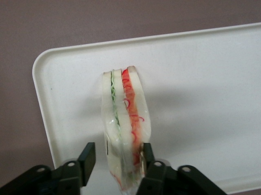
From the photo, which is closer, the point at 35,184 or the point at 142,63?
the point at 35,184

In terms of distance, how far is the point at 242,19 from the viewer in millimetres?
234

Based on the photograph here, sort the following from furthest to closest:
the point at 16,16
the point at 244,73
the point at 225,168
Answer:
the point at 225,168
the point at 244,73
the point at 16,16

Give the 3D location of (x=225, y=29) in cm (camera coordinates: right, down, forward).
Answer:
(13.8, -10.3, 23.1)

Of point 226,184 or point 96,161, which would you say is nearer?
point 96,161

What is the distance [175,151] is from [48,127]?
0.647 feet

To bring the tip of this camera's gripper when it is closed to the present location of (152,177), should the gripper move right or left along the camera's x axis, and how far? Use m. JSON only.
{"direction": "right", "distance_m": 0.025}

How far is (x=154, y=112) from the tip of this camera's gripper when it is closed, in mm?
98

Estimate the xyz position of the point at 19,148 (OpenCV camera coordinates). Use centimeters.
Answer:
(-16.8, 7.5, 23.7)

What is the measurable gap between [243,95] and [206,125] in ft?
0.249

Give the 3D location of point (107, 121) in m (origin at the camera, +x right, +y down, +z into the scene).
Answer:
(-0.023, 0.021, 0.155)

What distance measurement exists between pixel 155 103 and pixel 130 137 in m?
0.105

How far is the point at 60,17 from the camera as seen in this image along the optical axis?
0.214 metres

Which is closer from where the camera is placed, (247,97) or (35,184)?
(35,184)

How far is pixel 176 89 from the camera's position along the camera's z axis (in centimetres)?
24.1

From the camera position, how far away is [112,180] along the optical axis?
0.834 ft

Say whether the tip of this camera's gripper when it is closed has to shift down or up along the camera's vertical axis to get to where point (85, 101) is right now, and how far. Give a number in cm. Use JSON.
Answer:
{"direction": "up", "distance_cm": 5.0}

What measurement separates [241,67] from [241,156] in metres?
0.149

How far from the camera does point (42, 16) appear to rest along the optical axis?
21.2 centimetres

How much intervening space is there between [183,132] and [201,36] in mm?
150

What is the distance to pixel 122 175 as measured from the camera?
6.12 inches

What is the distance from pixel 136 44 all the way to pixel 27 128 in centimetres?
20.3

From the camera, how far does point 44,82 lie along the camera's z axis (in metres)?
0.221

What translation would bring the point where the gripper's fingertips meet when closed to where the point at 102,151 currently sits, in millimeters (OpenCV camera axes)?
(-33, 28, 82)

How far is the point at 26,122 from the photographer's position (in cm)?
23.2

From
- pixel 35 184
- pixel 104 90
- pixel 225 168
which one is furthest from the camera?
pixel 225 168

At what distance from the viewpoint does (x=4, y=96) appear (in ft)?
0.734
